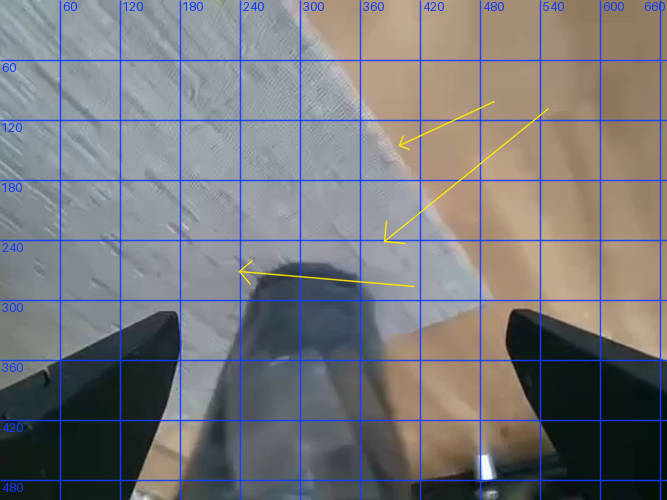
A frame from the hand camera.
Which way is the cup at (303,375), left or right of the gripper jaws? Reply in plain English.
For alignment with the cup at (303,375), the direction of travel is left.

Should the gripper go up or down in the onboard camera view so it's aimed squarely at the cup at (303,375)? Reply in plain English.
To face the cup at (303,375) head-on, the arm should shift in its camera frame down.

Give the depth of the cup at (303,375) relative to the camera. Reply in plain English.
The estimated depth of the cup at (303,375) from the camera is 171 mm.

